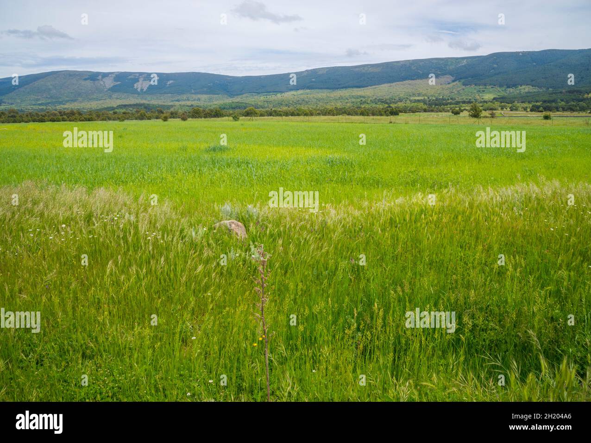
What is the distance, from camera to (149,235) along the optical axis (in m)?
6.21

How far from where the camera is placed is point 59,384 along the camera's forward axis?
300 cm

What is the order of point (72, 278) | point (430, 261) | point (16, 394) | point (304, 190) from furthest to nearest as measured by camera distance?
point (304, 190) → point (430, 261) → point (72, 278) → point (16, 394)

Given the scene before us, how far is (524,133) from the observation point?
125ft

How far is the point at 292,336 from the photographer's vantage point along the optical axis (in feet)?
12.2

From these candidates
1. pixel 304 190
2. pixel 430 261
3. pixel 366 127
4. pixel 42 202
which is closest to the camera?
pixel 430 261

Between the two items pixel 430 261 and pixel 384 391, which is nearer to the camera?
pixel 384 391

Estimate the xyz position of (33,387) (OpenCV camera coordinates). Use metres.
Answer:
(-2.09, 1.33, 2.95)

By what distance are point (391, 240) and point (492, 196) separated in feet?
14.2

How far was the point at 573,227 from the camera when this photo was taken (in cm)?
687

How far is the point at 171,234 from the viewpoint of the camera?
610 centimetres

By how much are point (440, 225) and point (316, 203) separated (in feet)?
11.1

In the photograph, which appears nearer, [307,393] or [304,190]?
[307,393]

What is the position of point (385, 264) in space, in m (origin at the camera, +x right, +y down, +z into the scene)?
(1.32, 0.63, 5.48)

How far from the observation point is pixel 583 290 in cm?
453

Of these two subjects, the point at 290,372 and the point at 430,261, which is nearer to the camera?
the point at 290,372

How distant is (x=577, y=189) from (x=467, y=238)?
18.8 feet

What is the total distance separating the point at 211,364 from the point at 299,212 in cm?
519

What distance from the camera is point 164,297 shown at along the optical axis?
433 centimetres

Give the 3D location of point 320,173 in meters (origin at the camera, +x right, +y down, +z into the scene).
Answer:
(1.02, -1.96, 15.26)

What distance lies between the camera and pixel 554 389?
2824 millimetres

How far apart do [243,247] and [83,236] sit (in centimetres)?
257

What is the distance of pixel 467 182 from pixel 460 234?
7839 mm
